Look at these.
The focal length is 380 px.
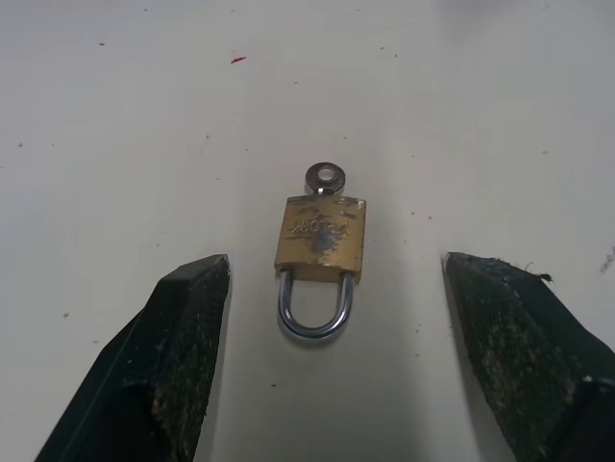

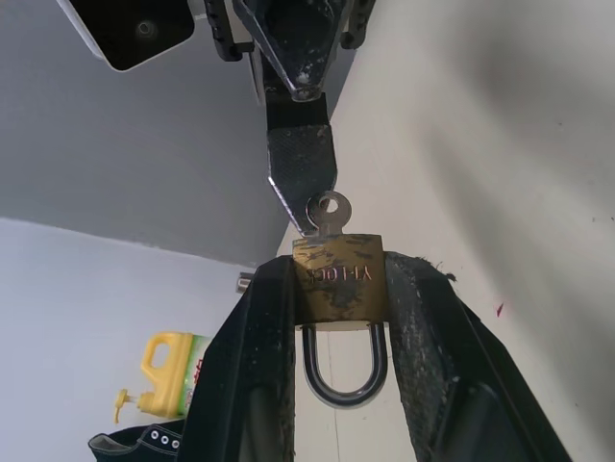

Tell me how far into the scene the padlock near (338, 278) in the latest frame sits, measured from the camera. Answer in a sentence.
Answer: It's 3.7 in away.
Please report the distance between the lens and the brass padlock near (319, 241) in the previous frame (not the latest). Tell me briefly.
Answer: Estimated at 4.0 in.
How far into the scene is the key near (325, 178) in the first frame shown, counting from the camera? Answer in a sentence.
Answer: It's 4.6 in away.
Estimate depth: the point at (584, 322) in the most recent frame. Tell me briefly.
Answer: Close to 5.8 in.
